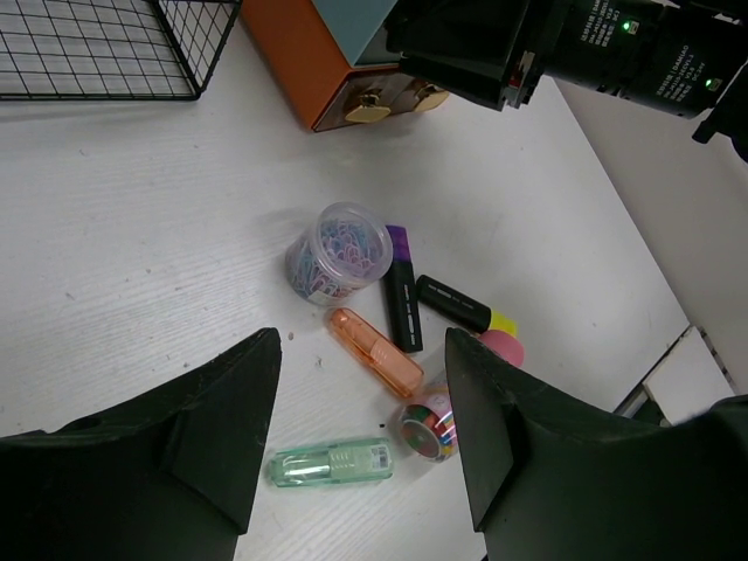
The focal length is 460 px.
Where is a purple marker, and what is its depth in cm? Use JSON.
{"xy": [399, 279], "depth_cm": 36.5}
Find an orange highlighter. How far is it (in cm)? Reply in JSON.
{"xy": [401, 374], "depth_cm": 33.7}
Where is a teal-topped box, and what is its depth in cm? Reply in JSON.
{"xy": [354, 22], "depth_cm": 30.3}
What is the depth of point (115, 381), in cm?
25.0
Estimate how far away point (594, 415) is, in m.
0.076
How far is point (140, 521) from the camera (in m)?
0.066
